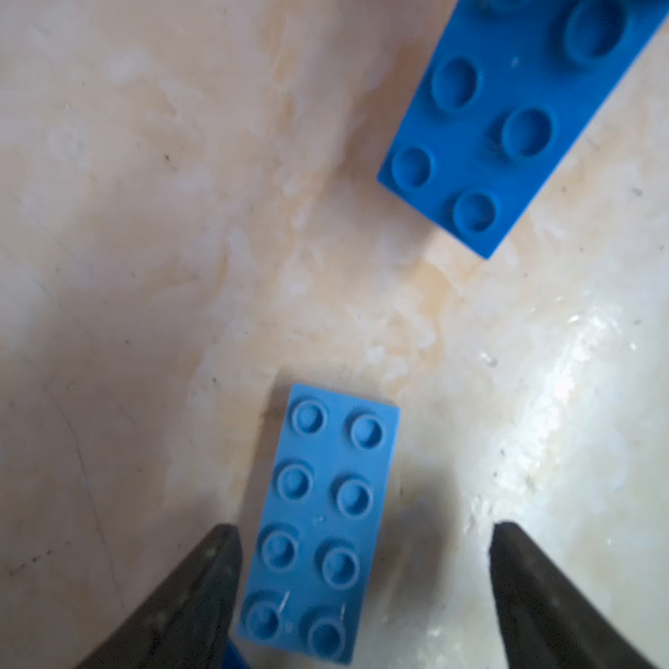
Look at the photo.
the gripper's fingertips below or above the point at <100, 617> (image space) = above
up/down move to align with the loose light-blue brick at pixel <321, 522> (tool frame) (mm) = 2 up
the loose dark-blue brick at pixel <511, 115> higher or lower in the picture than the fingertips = higher
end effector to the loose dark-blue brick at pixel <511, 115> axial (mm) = 20
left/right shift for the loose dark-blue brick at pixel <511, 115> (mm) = 29 right
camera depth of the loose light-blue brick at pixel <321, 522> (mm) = 98
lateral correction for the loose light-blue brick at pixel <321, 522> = left
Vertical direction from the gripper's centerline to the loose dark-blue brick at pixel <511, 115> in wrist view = up
